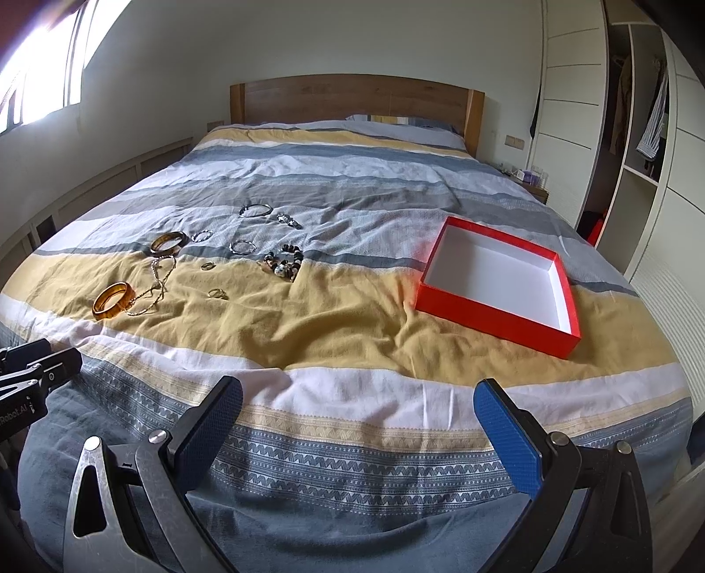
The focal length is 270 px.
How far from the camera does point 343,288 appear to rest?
0.323 m

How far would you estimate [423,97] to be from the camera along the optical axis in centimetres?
144.3

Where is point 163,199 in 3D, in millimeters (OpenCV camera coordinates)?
(-553, -285, 582)

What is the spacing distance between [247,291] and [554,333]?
35.6cm

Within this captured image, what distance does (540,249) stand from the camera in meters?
0.372

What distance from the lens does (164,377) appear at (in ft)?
0.630

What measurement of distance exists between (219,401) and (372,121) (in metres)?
1.913

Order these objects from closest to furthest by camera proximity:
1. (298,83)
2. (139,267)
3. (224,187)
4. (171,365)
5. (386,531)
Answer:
(386,531) → (171,365) → (139,267) → (224,187) → (298,83)

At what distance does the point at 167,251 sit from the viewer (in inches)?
14.56

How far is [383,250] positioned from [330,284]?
111mm

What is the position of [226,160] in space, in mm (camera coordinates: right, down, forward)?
(-587, -620, 982)

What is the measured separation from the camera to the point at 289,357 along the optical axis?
24.5 cm

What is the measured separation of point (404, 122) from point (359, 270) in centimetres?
164.9

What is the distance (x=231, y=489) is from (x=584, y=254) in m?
0.710

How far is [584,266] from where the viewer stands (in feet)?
1.308

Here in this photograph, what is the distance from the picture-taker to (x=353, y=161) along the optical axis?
35.30 inches

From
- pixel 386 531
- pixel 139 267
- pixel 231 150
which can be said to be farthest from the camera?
pixel 231 150

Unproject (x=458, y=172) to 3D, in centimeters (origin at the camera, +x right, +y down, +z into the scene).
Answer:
(37.6, -48.8, 90.4)

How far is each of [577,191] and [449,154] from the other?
0.836 metres

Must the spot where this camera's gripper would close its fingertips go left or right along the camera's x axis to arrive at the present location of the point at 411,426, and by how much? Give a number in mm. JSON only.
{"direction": "right", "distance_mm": 40}

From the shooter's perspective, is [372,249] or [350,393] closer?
[350,393]

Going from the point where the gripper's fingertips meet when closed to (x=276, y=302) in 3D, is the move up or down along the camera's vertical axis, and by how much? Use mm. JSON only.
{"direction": "up", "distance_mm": 34}

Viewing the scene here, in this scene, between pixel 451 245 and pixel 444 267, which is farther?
pixel 451 245

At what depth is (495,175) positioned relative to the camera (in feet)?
3.098

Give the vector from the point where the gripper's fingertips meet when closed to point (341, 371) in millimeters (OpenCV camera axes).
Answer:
(-17, 26, 103)

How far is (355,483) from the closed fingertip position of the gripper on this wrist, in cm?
9.6
